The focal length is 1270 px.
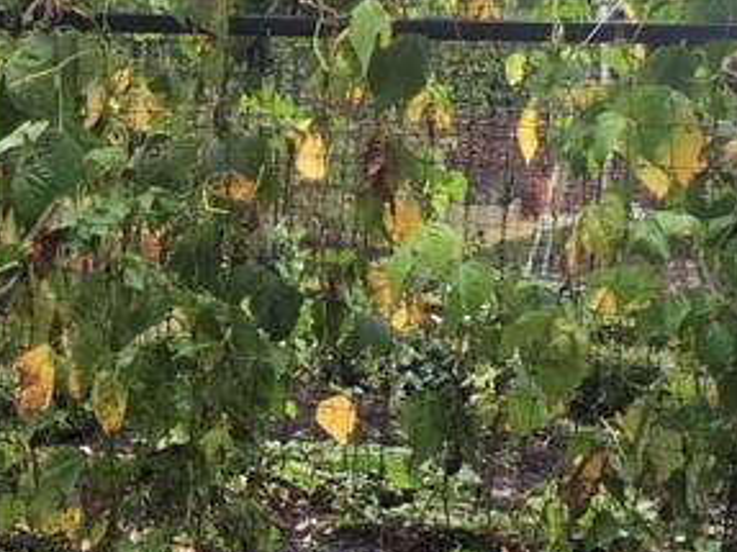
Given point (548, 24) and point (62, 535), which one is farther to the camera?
point (62, 535)

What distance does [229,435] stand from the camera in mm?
2654

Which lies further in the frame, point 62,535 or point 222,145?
point 62,535

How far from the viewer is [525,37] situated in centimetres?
227

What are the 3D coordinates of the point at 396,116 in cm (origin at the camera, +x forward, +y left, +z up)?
(252, -5, 32)

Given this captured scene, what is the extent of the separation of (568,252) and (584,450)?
0.37m

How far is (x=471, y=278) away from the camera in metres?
2.18

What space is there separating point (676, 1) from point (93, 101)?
1097mm

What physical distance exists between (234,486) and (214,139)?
999 millimetres

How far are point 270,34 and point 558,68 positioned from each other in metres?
0.55

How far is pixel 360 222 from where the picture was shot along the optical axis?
2404mm

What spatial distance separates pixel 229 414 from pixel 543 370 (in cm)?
72

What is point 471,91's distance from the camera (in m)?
3.02

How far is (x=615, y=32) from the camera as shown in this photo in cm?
218

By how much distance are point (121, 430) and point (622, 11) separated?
1.33m

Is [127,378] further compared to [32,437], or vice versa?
[32,437]

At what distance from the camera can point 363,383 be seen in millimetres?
4375

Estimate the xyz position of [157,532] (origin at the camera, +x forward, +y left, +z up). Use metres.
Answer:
(2.63, 0.44, -0.54)

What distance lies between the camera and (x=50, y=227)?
2311mm

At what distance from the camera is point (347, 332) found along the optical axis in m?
2.53

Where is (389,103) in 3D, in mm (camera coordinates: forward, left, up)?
(2285, -36, 309)
